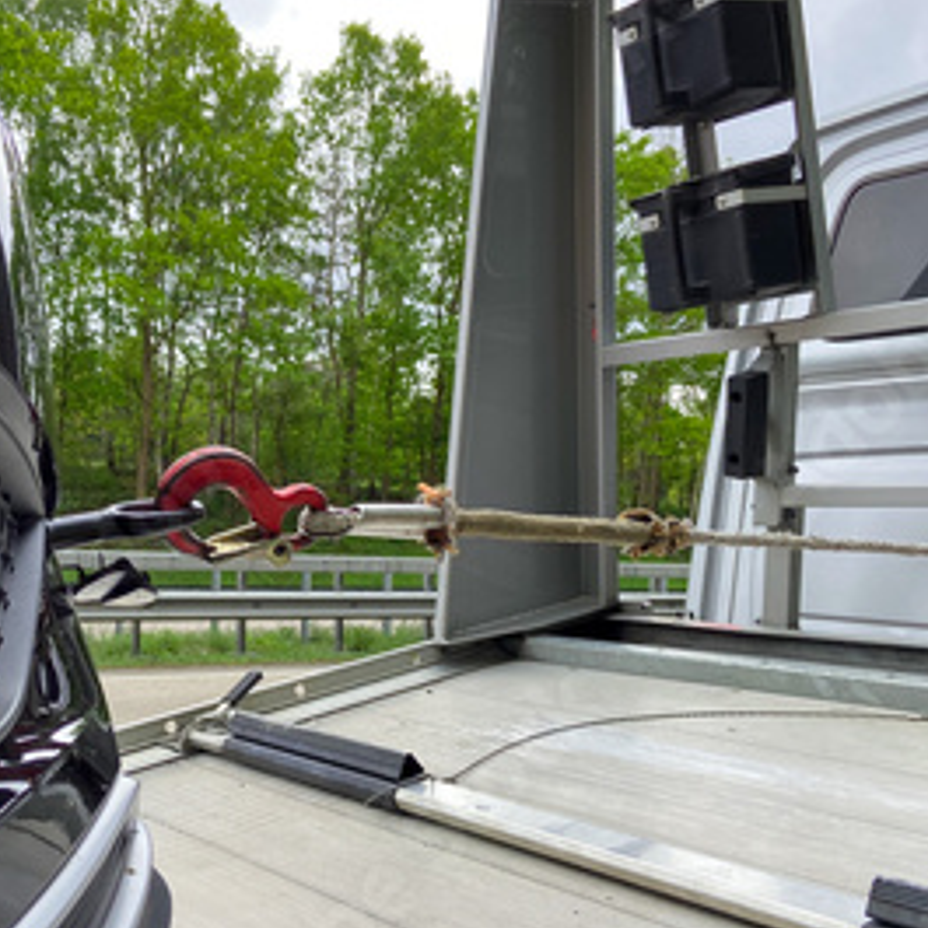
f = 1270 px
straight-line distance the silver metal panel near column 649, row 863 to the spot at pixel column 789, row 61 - 1.98 m
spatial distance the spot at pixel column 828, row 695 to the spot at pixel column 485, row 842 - 1.08 m
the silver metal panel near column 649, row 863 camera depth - 2.00 m
